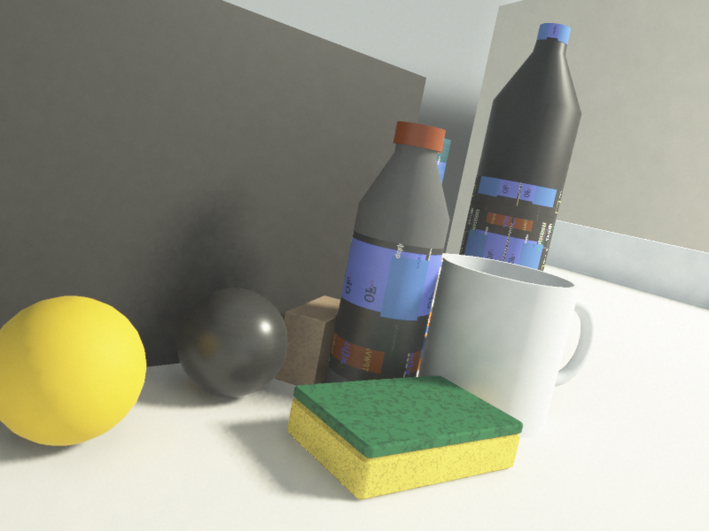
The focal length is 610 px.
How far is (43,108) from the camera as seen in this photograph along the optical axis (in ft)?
0.978

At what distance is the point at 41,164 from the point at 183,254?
0.316 ft

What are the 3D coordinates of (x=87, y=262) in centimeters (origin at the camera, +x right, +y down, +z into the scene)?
(-14.5, -0.2, 33.2)

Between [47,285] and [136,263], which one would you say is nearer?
[47,285]

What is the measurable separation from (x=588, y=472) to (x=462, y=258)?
0.157 m

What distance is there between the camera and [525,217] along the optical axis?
595mm

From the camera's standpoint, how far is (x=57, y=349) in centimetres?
24.2

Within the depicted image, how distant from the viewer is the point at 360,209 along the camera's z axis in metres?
0.373

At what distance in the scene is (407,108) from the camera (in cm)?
47.8

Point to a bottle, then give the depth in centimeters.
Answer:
(525,157), 58.7 centimeters

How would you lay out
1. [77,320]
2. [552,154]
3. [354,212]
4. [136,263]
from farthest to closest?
[552,154] → [354,212] → [136,263] → [77,320]

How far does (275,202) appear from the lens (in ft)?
1.348

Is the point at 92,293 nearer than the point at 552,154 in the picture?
Yes

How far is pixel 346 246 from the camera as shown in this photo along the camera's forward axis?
469 millimetres

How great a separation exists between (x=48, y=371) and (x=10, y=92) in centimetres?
13.7

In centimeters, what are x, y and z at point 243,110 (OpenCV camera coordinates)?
(-6.8, -9.5, 37.6)

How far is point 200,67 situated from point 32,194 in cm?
11.5

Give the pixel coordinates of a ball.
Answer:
[68,370]

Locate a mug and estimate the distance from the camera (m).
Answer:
(505, 334), 0.360 m

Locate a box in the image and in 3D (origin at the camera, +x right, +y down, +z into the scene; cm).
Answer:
(309, 341), at (-2.8, 4.7, 38.3)

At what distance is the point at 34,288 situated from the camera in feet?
1.037
